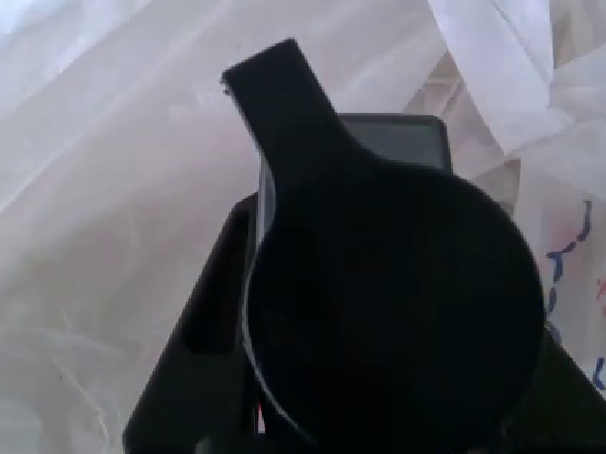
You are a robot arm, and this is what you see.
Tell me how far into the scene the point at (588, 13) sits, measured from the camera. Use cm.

Around 14.8 cm.

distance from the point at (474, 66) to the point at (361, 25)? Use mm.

Around 44 mm.

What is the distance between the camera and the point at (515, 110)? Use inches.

Around 6.5 in.

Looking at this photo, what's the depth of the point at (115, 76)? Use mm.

Around 143 mm.

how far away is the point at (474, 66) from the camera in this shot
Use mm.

Around 170 mm.

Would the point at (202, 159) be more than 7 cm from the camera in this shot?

Yes.

